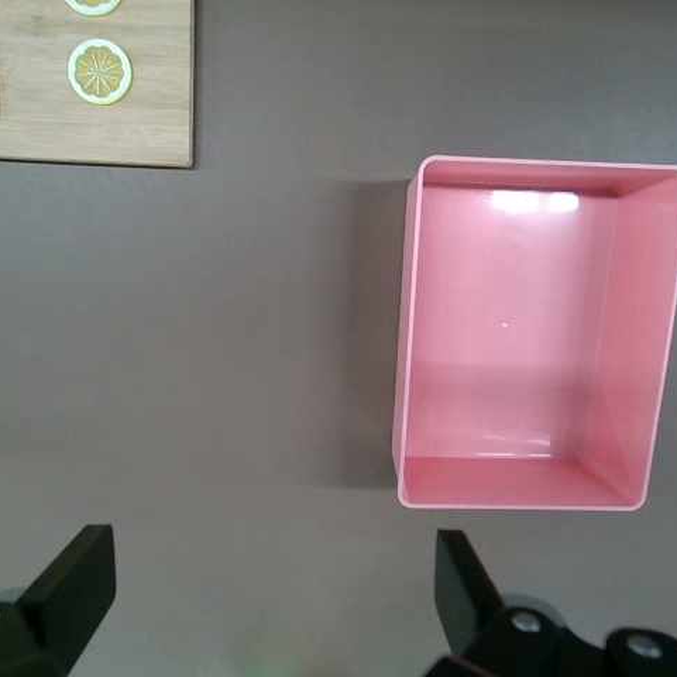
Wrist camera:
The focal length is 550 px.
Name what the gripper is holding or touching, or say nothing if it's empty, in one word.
Nothing

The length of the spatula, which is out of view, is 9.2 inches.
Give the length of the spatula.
The spatula is 9.2 inches long.

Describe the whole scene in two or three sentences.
A view from above shows a plain grey surface with an empty pink rectangular bin on the right. At the top left, a light wooden board has round yellow citrus slices on it, one of them cut off by the photo's edge. Two black gripper fingers are visible along the bottom.

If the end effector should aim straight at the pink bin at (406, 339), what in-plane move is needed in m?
0.098 right, 0.021 up

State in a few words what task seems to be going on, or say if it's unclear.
Unclear, possibly moving lemon slices

